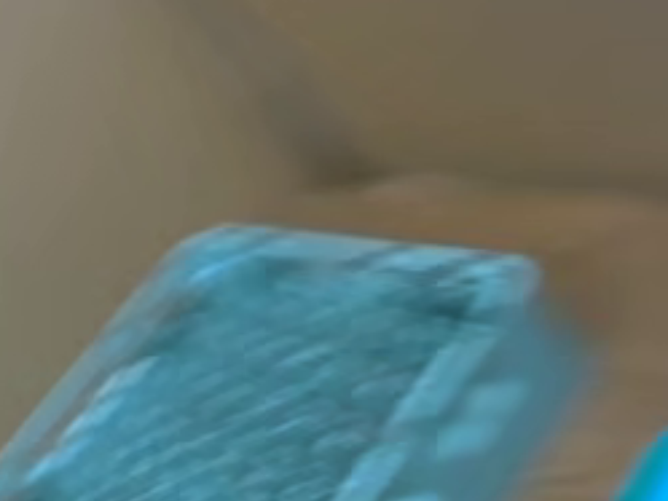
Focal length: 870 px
the grey dish rack near (x=266, y=472) depth value: 73.8cm.
the point at (x=446, y=480) camera depth: 56.4cm.
Distance (the point at (x=379, y=87), the grey dish rack near (x=266, y=472)): 42.2cm.
farther object (the point at (x=645, y=279) | the point at (x=245, y=221)): The point at (x=245, y=221).
est. distance the point at (x=245, y=221) to the point at (x=446, y=480): 62.1cm.
